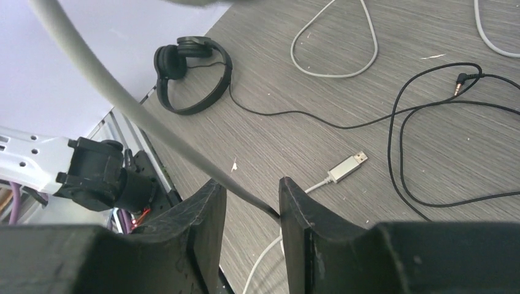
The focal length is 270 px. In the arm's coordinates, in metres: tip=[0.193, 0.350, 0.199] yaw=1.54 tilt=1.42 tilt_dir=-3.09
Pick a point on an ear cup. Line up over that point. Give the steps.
Ear cup: at (172, 62)
Going straight down, the gripper lands at: (333, 240)
Error right in the picture ≈ -0.250 m
Error up in the picture ≈ 0.350 m
Picture right, in the arm's axes = (cos(yaw), sin(yaw)) = (cos(1.54), sin(1.54)) = (0.031, 1.000)
Picture up, in the arm's axes = (-sin(yaw), cos(yaw)) = (-1.000, 0.031)
Move = error right × picture right + error up × picture up = -0.250 × (0.031, 1.000) + 0.350 × (-1.000, 0.031) = (-0.358, -0.239) m
New position = tip + move = (0.193, 0.350) + (-0.358, -0.239) = (-0.165, 0.111) m
Distance to move = √((-0.358)² + (-0.239)²) = 0.430 m
Lined up before the move (within 0.02 m)? 0.430 ≥ 0.02, so no
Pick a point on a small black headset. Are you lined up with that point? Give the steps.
Small black headset: at (194, 46)
Going straight down, the gripper lands at: (333, 240)
Error right in the picture ≈ -0.192 m
Error up in the picture ≈ 0.358 m
Picture right, in the arm's axes = (cos(yaw), sin(yaw)) = (cos(1.54), sin(1.54)) = (0.031, 1.000)
Picture up, in the arm's axes = (-sin(yaw), cos(yaw)) = (-1.000, 0.031)
Move = error right × picture right + error up × picture up = -0.192 × (0.031, 1.000) + 0.358 × (-1.000, 0.031) = (-0.364, -0.181) m
New position = tip + move = (0.193, 0.350) + (-0.364, -0.181) = (-0.171, 0.169) m
Distance to move = √((-0.364)² + (-0.181)²) = 0.407 m
Lined up (within 0.02 m)? 0.407 ≥ 0.02, so no
